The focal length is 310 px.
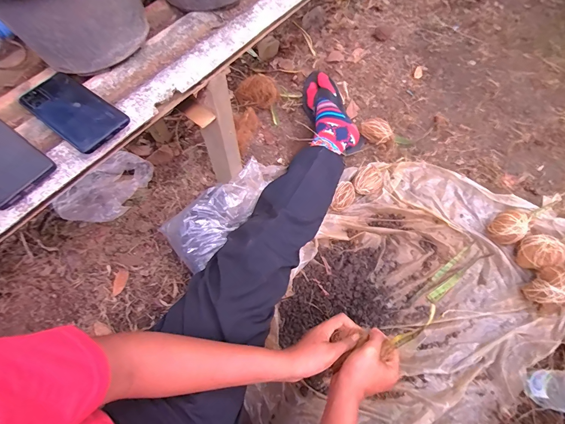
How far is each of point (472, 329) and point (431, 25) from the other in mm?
1108

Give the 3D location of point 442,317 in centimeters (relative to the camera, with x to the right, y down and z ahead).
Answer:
(36.0, 23.7, 69.9)

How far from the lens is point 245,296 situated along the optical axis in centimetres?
56.5

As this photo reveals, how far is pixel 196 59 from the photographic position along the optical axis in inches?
18.79

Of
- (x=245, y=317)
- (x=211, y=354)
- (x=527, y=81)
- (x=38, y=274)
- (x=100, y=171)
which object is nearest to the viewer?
(x=211, y=354)

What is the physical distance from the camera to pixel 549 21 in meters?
1.168

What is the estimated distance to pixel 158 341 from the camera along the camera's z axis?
45.1 centimetres

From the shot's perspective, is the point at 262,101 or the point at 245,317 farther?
the point at 262,101

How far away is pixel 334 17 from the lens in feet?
3.808

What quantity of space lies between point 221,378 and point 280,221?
11.67 inches

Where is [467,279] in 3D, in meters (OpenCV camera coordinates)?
(0.440, 0.160, 0.740)

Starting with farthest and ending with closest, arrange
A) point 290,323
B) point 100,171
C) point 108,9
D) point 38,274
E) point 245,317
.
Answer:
point 100,171
point 38,274
point 290,323
point 245,317
point 108,9

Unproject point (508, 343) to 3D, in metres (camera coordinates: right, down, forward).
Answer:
(0.473, 0.276, 0.652)

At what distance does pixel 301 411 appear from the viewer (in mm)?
628

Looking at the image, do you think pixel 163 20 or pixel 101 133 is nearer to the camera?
pixel 101 133

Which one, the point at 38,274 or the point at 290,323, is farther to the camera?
the point at 38,274

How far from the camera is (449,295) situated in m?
0.722

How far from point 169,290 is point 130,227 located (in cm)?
22.8

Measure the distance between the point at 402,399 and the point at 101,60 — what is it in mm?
799

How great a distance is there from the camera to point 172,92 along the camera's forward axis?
45.7cm

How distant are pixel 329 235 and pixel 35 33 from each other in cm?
64.7

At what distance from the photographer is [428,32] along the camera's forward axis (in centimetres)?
117.2

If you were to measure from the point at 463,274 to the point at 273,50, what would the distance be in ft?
3.033
